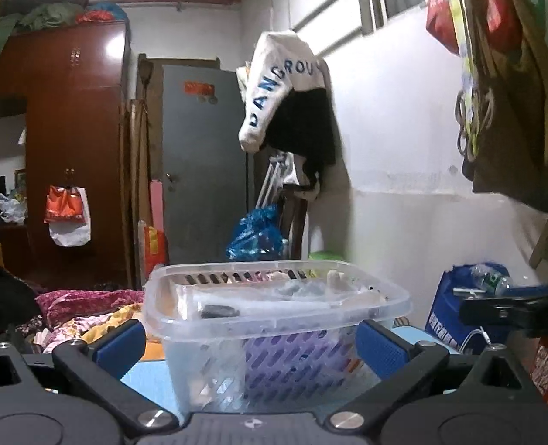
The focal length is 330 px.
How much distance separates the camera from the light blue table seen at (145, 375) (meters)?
0.36

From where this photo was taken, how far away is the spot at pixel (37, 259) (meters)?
1.98

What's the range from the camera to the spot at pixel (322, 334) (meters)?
0.31

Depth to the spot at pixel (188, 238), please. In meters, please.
2.71

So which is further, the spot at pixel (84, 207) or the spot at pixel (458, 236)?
spot at pixel (84, 207)

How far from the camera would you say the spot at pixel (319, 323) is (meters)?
0.28

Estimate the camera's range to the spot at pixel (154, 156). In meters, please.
2.61

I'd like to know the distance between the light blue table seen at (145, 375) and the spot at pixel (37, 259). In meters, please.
2.29

